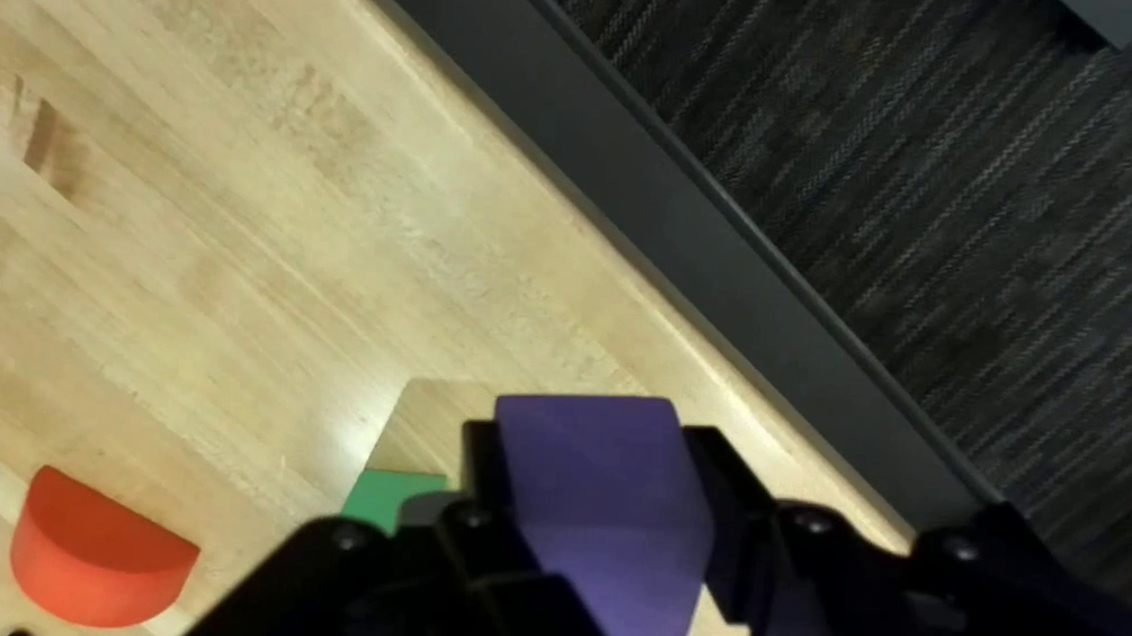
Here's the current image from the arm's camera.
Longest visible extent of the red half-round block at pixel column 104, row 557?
7.5 cm end to end.
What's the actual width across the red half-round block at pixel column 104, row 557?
roughly 5.3 cm
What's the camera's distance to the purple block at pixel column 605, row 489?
Estimated at 14.7 cm.
